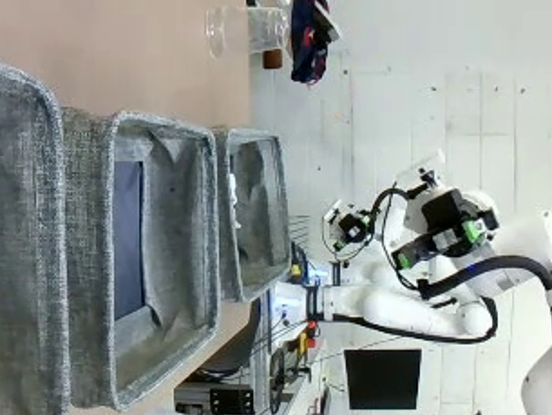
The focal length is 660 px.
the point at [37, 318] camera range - 0.36 m
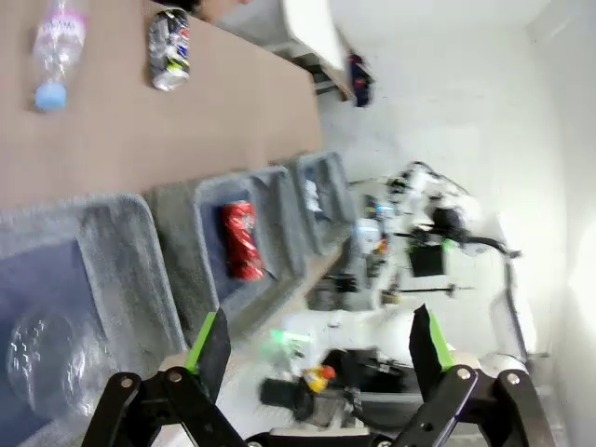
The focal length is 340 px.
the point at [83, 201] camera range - 0.23 m
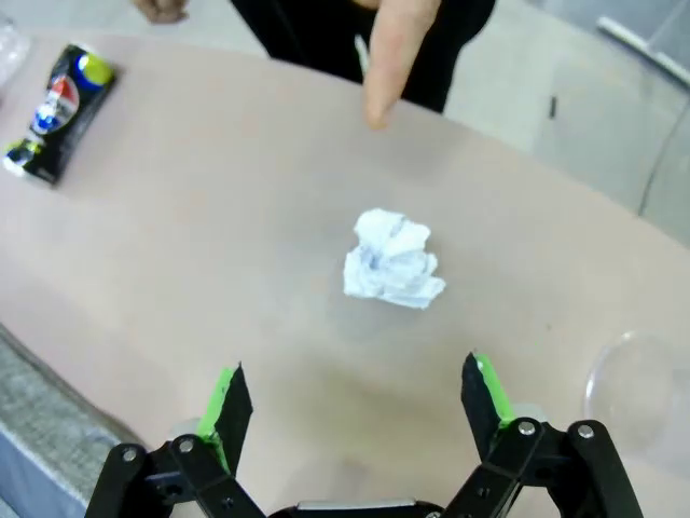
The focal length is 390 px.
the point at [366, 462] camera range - 0.22 m
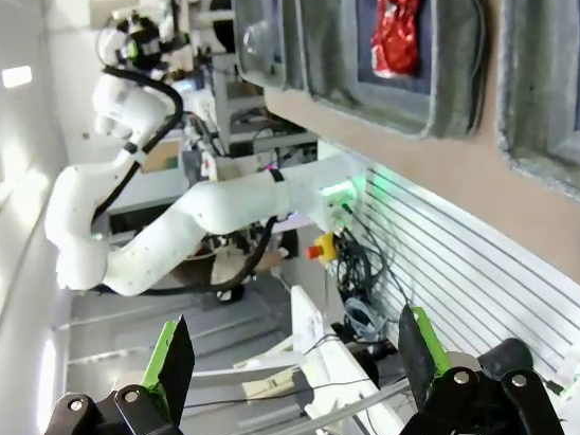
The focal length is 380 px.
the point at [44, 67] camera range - 4.44 m
